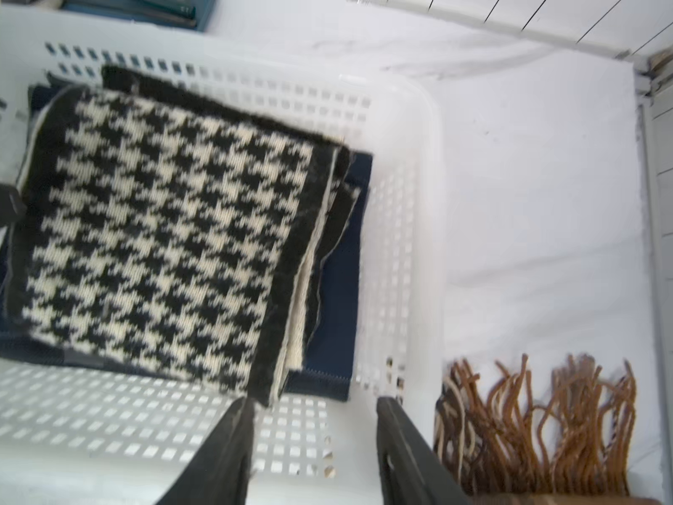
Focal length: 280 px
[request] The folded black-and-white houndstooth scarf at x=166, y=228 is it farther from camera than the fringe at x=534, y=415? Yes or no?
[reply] No
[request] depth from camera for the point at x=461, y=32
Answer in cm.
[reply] 37.4 cm
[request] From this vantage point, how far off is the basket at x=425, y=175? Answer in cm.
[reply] 20.3 cm
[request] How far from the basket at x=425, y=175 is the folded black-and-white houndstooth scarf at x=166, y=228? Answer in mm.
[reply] 193 mm
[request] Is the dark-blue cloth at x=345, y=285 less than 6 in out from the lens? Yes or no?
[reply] No
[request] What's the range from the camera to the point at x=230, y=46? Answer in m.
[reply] 0.214 m
